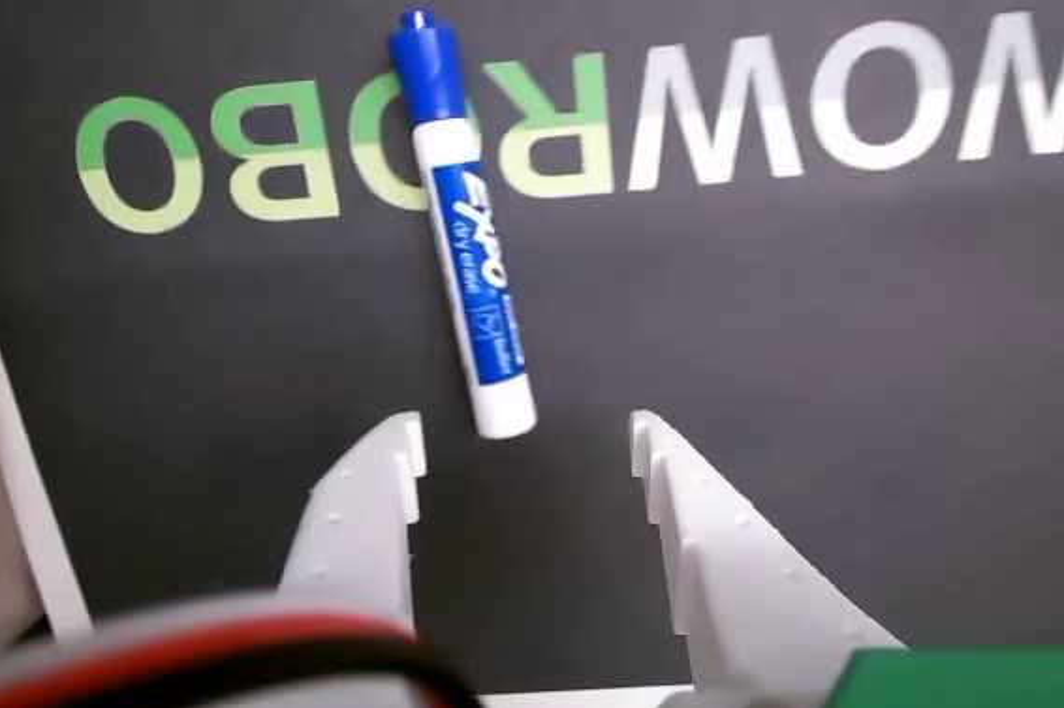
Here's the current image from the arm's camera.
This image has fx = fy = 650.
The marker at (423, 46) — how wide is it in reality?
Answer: Close to 0.017 meters.
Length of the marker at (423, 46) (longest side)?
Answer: It's 0.121 meters long.
